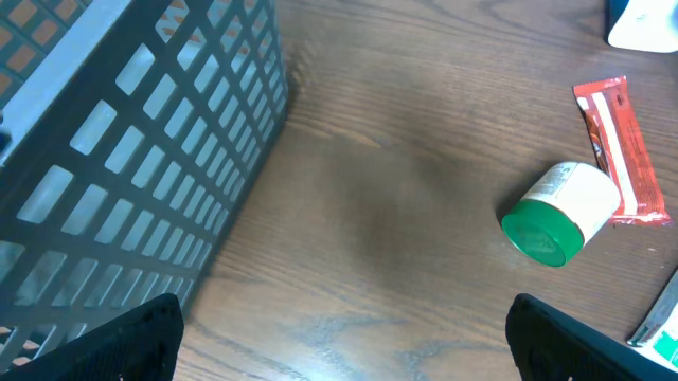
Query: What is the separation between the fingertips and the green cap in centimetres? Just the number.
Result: 26.9
